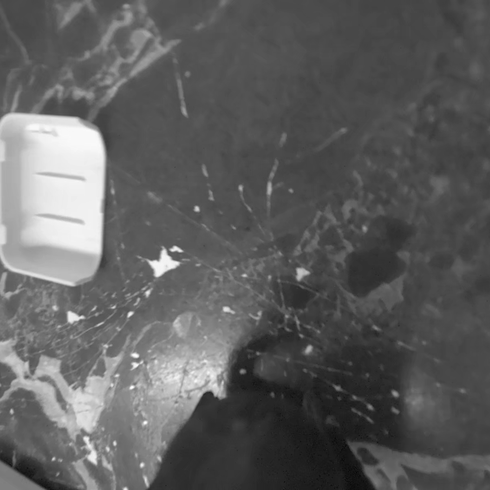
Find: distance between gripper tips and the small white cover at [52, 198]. 10.4 centimeters
